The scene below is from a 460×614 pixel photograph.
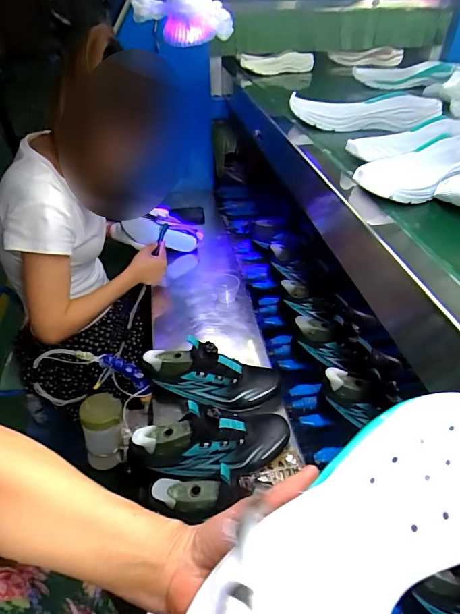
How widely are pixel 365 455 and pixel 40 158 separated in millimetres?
727

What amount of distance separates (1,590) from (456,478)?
33.0cm

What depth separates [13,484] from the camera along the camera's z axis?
28.4cm

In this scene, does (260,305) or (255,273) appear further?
(255,273)

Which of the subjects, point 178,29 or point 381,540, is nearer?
point 381,540

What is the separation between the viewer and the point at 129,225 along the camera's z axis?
99.1cm

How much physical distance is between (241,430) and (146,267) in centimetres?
45.3

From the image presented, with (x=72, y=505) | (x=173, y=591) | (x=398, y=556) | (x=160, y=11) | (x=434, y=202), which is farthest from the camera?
(x=160, y=11)

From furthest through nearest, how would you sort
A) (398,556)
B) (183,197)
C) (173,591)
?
(183,197), (173,591), (398,556)

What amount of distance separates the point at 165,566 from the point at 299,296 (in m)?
0.624

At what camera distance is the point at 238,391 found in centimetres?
66.1

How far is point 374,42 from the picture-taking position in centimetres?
84.3

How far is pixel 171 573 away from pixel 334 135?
2.109 ft

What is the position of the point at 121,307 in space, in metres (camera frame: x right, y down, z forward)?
(-0.283, 0.001, 0.992)

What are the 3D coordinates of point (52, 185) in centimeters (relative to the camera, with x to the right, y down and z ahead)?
(-32.3, -22.1, 69.5)

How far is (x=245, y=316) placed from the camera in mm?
847

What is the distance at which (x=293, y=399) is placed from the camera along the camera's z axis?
733 mm

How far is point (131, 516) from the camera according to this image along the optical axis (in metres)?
0.287

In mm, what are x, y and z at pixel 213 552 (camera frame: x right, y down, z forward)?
(-11, 166, 258)

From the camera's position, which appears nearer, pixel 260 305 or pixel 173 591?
pixel 173 591

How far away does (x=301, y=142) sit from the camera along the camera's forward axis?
647mm

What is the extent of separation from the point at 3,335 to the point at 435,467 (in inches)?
54.20

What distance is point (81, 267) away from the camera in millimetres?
847
